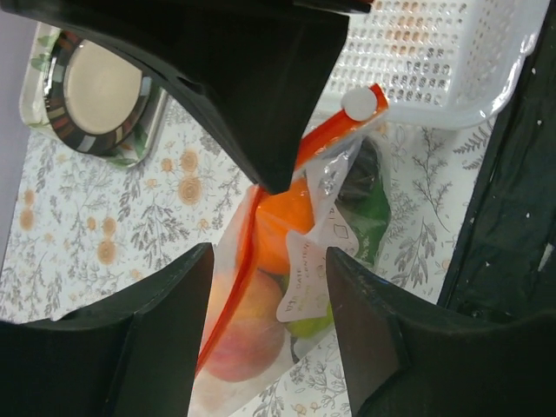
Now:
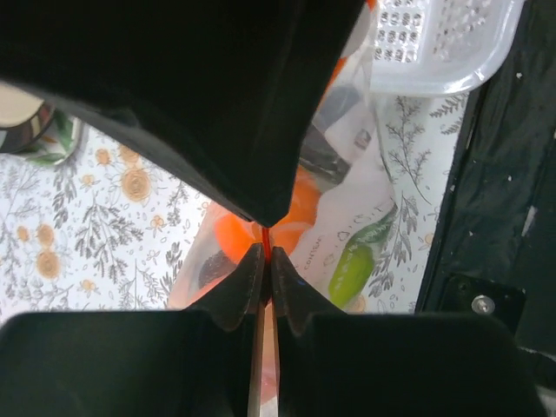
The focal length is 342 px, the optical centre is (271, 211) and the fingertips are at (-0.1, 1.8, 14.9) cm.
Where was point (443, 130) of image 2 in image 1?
[465, 166]
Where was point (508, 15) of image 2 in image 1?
[515, 65]
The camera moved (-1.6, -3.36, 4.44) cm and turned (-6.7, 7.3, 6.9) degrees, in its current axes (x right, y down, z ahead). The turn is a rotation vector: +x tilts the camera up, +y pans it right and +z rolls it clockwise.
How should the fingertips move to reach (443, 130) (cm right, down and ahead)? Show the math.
Same point in image 1: (465, 166)
Lens distortion: small
Corrected for the turn = (465, 166) rotated by (6.7, -7.3, -6.9) degrees = (406, 109)
Shift in x = 406 - 443 = -37 px
Pixels from centre = 406 - 271 = 135 px
Depth = (focal length * move right - pixels from centre * move ahead) / shift = (342 * (-1.6) - 135 * 4.44) / (-37) = (-547.2 - 599.4) / (-37) = -1146.6 / (-37) = 31.0 cm
Right of the camera ~ 15.7 cm
Down from the camera ~ -7.4 cm
Offset = (right, down, depth) - fingertips = (15.7, -7.4, 31.0) - (-0.1, 1.8, 14.9) = (15.8, -9.2, 16.1) cm
Between the fingers? no
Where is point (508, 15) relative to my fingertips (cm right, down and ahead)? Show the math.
Same point in image 1: (515, 65)
Lens distortion: small
Corrected for the turn = (515, 65) rotated by (6.7, -7.3, -6.9) degrees = (446, 3)
Shift in x = 446 - 508 = -62 px
Pixels from centre = 446 - 271 = 175 px
Depth = (focal length * move right - pixels from centre * move ahead) / shift = (342 * (-1.6) - 175 * 4.44) / (-62) = (-547.2 - 777) / (-62) = -1324.2 / (-62) = 21.4 cm
Right of the camera ~ 15.1 cm
Down from the camera ~ -12.5 cm
Offset = (right, down, depth) - fingertips = (15.1, -12.5, 21.4) - (-0.1, 1.8, 14.9) = (15.2, -14.3, 6.5) cm
Between the fingers? no
